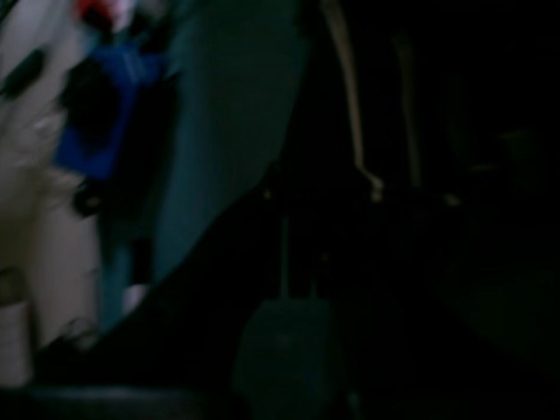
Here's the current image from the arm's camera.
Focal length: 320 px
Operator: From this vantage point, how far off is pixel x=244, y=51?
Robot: ~26.6 centimetres.
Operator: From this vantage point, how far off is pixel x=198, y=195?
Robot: ~27.3 centimetres.
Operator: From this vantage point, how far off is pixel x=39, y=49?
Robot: ~50.4 centimetres.
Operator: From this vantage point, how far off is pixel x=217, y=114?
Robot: ~27.2 centimetres.
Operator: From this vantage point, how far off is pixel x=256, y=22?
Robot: ~26.3 centimetres.
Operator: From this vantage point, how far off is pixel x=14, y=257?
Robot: ~45.0 centimetres.
